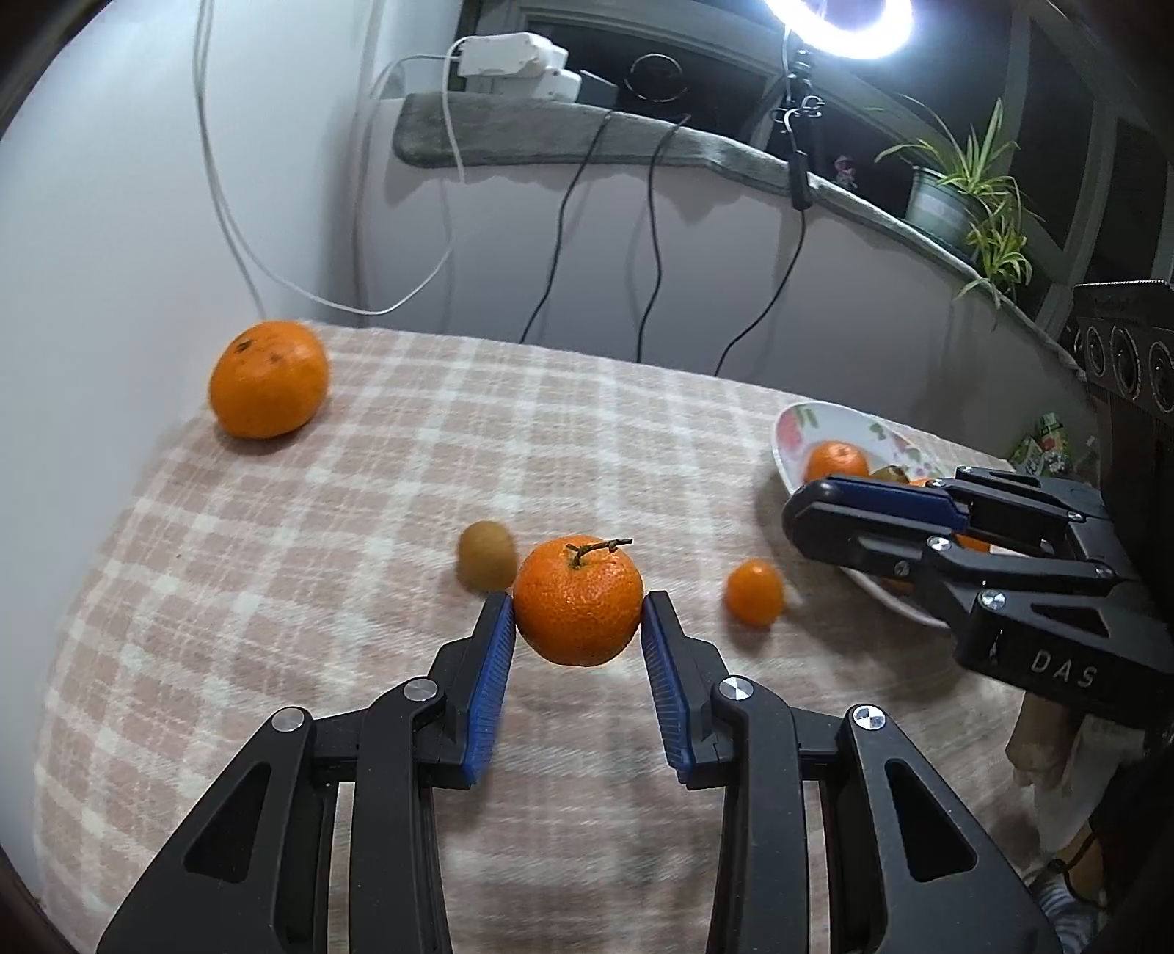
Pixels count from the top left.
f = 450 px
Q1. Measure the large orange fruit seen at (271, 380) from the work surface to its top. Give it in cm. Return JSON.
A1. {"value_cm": 5.1}

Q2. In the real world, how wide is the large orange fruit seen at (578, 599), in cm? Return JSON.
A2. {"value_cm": 3.3}

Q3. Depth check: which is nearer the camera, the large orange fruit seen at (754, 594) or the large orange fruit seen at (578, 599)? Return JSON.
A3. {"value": "large orange fruit seen at (578, 599)"}

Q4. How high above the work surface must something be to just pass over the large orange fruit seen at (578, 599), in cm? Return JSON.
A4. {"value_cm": 6.0}

